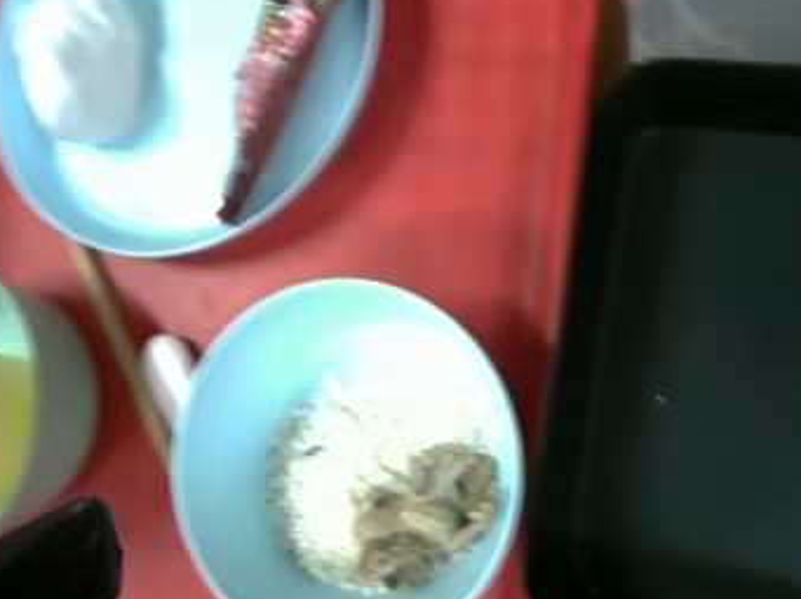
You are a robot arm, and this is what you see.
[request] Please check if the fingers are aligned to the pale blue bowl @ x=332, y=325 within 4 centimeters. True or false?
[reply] False
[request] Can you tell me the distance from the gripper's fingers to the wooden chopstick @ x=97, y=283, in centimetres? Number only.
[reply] 28.3
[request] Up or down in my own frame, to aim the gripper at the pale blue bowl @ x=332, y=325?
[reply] down
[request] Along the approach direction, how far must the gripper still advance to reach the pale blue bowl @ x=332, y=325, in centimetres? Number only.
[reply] 15.9
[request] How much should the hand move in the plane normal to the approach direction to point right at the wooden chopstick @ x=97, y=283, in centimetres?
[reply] left by 16.6, then down by 7.4
